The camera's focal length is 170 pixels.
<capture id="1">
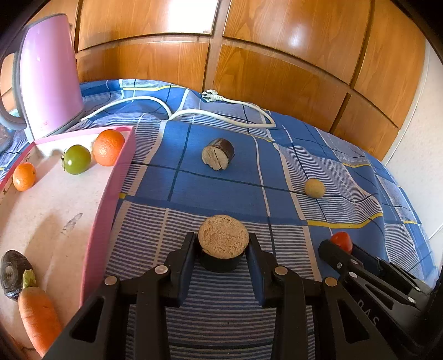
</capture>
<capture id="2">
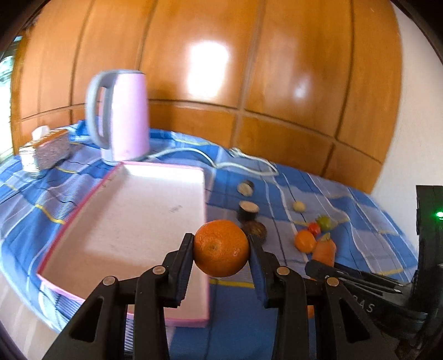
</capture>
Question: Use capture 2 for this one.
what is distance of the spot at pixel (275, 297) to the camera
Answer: It's about 6.2 cm away.

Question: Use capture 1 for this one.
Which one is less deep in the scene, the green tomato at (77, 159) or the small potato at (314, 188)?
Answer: the green tomato

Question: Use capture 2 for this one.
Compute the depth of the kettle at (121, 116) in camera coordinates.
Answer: Depth: 31.6 cm.

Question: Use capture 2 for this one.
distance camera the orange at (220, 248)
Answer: 10.0 cm, roughly.

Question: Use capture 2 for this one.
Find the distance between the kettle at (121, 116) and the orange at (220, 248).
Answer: Close to 37.8 cm.

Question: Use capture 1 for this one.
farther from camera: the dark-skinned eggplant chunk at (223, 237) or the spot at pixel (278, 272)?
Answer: The dark-skinned eggplant chunk at (223, 237) is further away.

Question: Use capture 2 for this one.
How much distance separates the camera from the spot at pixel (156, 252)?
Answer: 19.1 cm, roughly.

